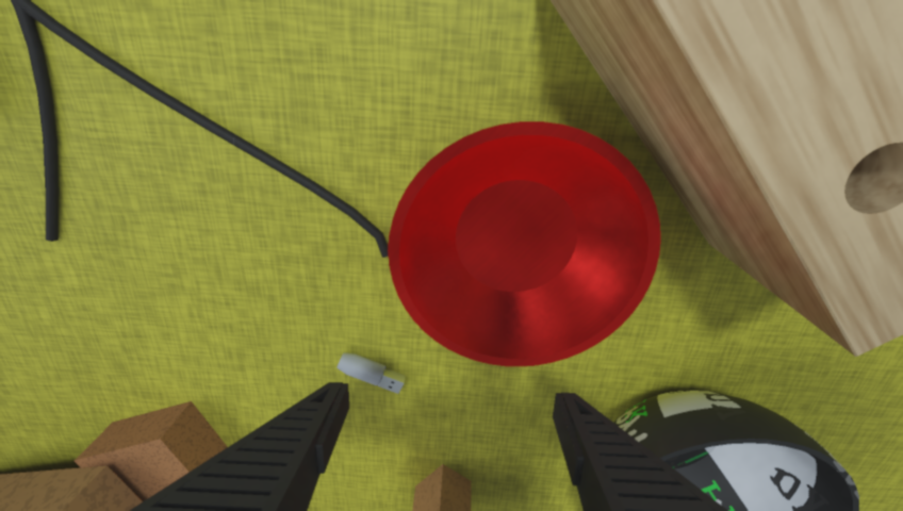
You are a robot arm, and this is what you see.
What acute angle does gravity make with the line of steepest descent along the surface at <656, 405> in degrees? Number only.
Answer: 30
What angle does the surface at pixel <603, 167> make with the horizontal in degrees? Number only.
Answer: 51
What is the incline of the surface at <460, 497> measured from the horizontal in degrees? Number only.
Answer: 90
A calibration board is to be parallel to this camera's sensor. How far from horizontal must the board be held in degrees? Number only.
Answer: 25
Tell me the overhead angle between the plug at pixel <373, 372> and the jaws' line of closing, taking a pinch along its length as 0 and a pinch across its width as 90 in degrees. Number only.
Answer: 23
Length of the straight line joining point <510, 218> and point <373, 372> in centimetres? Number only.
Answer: 11
